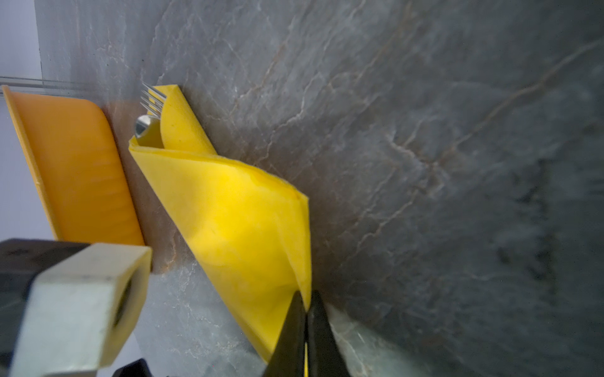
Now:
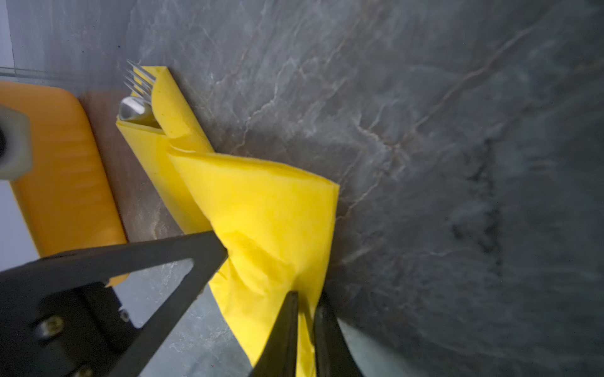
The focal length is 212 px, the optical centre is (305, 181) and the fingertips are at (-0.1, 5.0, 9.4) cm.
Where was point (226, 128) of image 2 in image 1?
[249, 141]
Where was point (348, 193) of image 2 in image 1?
[379, 210]
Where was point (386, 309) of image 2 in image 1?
[420, 331]
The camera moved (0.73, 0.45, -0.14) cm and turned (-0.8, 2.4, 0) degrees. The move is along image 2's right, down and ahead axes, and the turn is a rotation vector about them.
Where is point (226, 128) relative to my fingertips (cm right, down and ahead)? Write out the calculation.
Same point in image 1: (249, 141)
Lens distortion: small
With the camera's turn undone = (249, 141) rotated by (0.8, -2.4, 0) degrees = (239, 137)
Parallax in x = 239 - 226 = 13 px
Pixels from centre = 239 - 305 = -66 px
Depth = (focal length × move right - pixels from centre × move ahead) / parallax = (212 × 0.73 - (-66) × (-0.14)) / 13 = (154.76 - 9.24) / 13 = 145.52 / 13 = 11.2 cm
Right of the camera ≈ -4.2 cm
Down from the camera ≈ -2.6 cm
From the fingertips = (right, down, depth) - fingertips = (-4.2, -2.6, 11.2) - (-0.1, 5.0, 9.4) = (-4.1, -7.6, 1.8) cm
Between the fingers? no
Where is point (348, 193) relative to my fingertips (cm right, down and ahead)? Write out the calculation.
Same point in image 1: (379, 210)
Lens distortion: small
With the camera's turn undone = (379, 210) rotated by (0.8, -2.4, 0) degrees = (369, 207)
Parallax in x = 369 - 348 = 21 px
Pixels from centre = 369 - 305 = 64 px
Depth = (focal length × move right - pixels from centre × move ahead) / parallax = (212 × 0.73 - 64 × (-0.14)) / 21 = (154.76 - (-8.96)) / 21 = 163.72 / 21 = 7.8 cm
Right of the camera = (x - centre x) × depth / focal length = (348 - 305) × 7.8 / 212 = 1.6 cm
Down from the camera = (y - centre y) × depth / focal length = (193 - 181) × 7.8 / 212 = 0.4 cm
From the fingertips = (right, down, depth) - fingertips = (1.6, 0.4, 7.8) - (-0.1, 5.0, 9.4) = (1.7, -4.6, -1.6) cm
Between the fingers? no
